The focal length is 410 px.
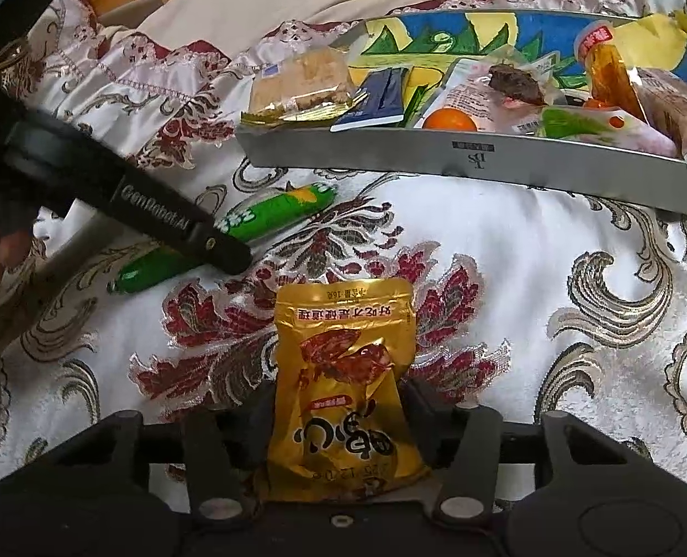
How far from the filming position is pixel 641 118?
0.17m

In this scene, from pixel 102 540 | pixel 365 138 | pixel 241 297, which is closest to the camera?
pixel 102 540

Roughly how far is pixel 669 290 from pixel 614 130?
0.269ft

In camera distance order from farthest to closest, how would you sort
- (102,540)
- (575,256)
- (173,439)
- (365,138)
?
1. (365,138)
2. (575,256)
3. (173,439)
4. (102,540)

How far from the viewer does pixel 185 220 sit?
0.487 feet

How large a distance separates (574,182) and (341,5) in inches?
15.78

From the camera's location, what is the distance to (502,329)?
16.2 cm

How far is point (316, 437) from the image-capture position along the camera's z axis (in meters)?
0.12

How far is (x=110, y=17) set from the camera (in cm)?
53.4

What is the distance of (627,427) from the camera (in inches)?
4.87

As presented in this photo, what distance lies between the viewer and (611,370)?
13.9 centimetres

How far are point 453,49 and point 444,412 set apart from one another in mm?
376

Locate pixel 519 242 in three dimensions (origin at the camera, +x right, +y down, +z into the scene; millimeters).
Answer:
(82, -17, 182)

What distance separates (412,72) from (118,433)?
37.1 cm

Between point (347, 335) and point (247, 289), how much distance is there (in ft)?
0.25

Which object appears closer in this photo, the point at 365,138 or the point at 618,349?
the point at 618,349

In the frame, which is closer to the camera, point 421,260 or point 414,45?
point 421,260

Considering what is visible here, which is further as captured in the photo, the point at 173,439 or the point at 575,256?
the point at 575,256

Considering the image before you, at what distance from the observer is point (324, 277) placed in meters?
0.19

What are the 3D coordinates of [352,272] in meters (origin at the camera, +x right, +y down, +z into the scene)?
(0.004, -0.003, 0.191)

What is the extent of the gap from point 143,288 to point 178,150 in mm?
161

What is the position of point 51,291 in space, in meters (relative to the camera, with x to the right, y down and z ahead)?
(-0.190, 0.007, 0.220)

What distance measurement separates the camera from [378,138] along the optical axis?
0.783ft
